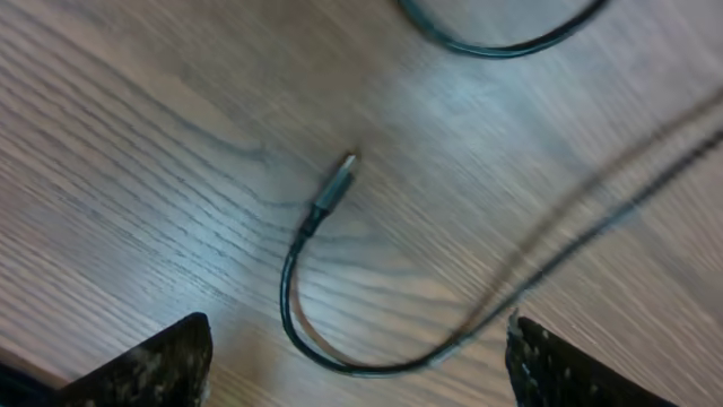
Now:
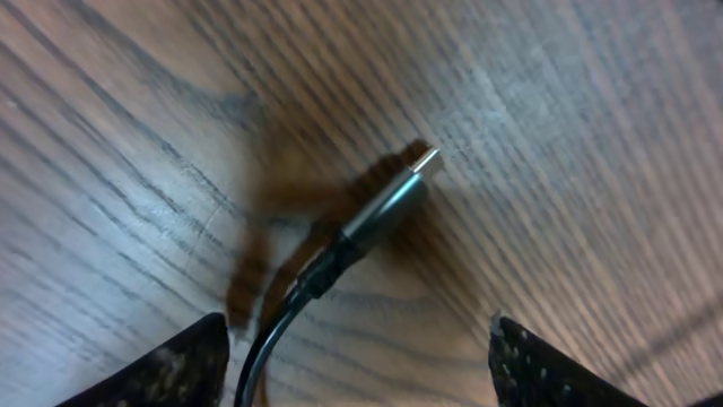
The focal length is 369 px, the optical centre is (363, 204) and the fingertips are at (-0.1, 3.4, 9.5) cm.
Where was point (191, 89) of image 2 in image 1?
[234, 148]
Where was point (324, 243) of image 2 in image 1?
[312, 212]
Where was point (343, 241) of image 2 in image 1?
[318, 208]
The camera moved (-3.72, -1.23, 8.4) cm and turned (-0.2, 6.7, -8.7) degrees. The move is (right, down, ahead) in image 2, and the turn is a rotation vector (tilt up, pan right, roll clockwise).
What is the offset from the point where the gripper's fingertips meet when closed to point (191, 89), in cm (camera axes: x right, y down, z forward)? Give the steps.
Match in image 1: (234, 148)
Lens distortion: small
Without the rotation = (234, 148) rotated by (0.2, -6.7, 8.7) degrees = (194, 121)
Disparity in y = 121 - 89 = 32 px
Pixels from centre = 121 - 204 = -83 px
Depth = (focal length × move down - pixels from centre × move ahead) / disparity = (369 × (-1.23) - (-83) × 8.4) / 32 = (-453.87 - (-697.2)) / 32 = 243.33 / 32 = 7.6 cm
Right of the camera = (x - centre x) × depth / focal length = (191 - 363) × 7.6 / 369 = -3.5 cm
Down from the camera = (y - centre y) × depth / focal length = (89 - 204) × 7.6 / 369 = -2.4 cm
Offset = (right, down, depth) - fingertips = (-3.5, -2.4, 7.6) - (-0.1, 3.4, 9.5) = (-3.4, -5.8, -1.9) cm
Would closing now pinch that exact spot? no
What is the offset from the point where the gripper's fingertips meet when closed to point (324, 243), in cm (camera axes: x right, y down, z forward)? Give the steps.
Match in image 1: (312, 212)
Lens distortion: small
Without the rotation = (312, 212) rotated by (0.2, -6.7, 8.7) degrees = (267, 200)
Disparity in x = 267 - 324 = -57 px
Pixels from centre = 267 - 363 = -96 px
Depth = (focal length × move right - pixels from centre × move ahead) / disparity = (369 × (-3.72) - (-96) × 8.4) / (-57) = (-1372.68 - (-806.4)) / (-57) = -566.28 / (-57) = 9.9 cm
Right of the camera = (x - centre x) × depth / focal length = (324 - 363) × 9.9 / 369 = -1.0 cm
Down from the camera = (y - centre y) × depth / focal length = (243 - 204) × 9.9 / 369 = 1.0 cm
Offset = (right, down, depth) - fingertips = (-1.0, 1.0, 9.9) - (-0.1, 3.4, 9.5) = (-0.9, -2.4, 0.4) cm
Would closing now pinch that exact spot? no
